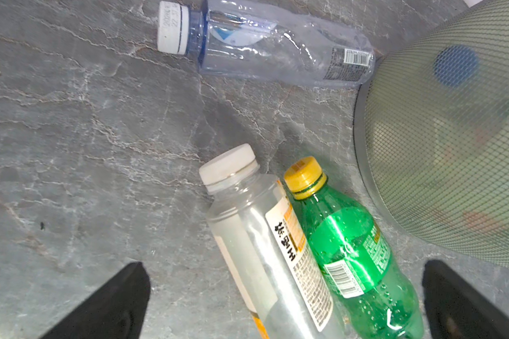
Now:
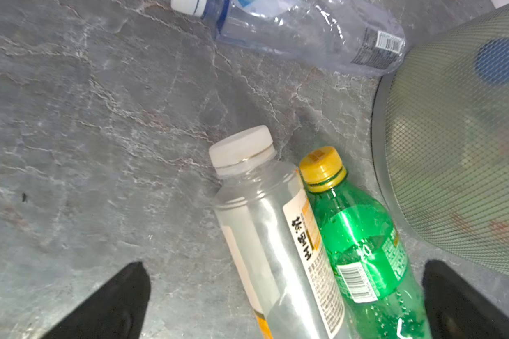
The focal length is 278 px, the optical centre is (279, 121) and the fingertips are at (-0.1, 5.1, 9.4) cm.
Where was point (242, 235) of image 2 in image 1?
[233, 243]
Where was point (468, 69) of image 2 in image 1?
[429, 75]
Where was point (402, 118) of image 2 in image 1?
[379, 124]
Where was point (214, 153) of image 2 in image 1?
[203, 172]
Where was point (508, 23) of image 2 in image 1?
[459, 31]
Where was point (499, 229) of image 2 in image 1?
[469, 218]
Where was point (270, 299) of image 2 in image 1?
[264, 300]
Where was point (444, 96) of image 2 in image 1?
[412, 101]
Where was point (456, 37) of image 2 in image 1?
[417, 46]
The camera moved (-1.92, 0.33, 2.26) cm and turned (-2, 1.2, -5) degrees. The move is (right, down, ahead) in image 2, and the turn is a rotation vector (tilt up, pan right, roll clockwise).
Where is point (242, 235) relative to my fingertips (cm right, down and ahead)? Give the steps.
Match in image 1: (233, 243)
Lens distortion: small
Corrected for the turn = (233, 243) rotated by (2, -1.2, 5) degrees = (218, 227)
Shift in x = 218 − 242 = -24 px
Pixels from centre = 218 − 279 = -61 px
Depth = (focal length × move right − pixels from centre × move ahead) / shift = (278 × (-1.92) − (-61) × 2.26) / (-24) = (-533.76 − (-137.86)) / (-24) = -395.9 / (-24) = 16.5 cm
Right of the camera ≈ -2.2 cm
Down from the camera ≈ 6.3 cm
Offset = (right, down, depth) − fingertips = (-2.2, 6.3, 16.5) − (-0.1, 5.1, 9.4) = (-2.1, 1.2, 7.1) cm
Between the fingers? no
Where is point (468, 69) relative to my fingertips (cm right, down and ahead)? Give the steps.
Match in image 1: (429, 75)
Lens distortion: small
Corrected for the turn = (429, 75) rotated by (2, -1.2, 5) degrees = (426, 79)
Shift in x = 426 − 468 = -42 px
Pixels from centre = 426 − 279 = 147 px
Depth = (focal length × move right − pixels from centre × move ahead) / shift = (278 × (-1.92) − 147 × 2.26) / (-42) = (-533.76 − 332.22) / (-42) = -865.98 / (-42) = 20.6 cm
Right of the camera ≈ 14.0 cm
Down from the camera ≈ -3.6 cm
Offset = (right, down, depth) − fingertips = (14.0, -3.6, 20.6) − (-0.1, 5.1, 9.4) = (14.1, -8.7, 11.2) cm
Between the fingers? no
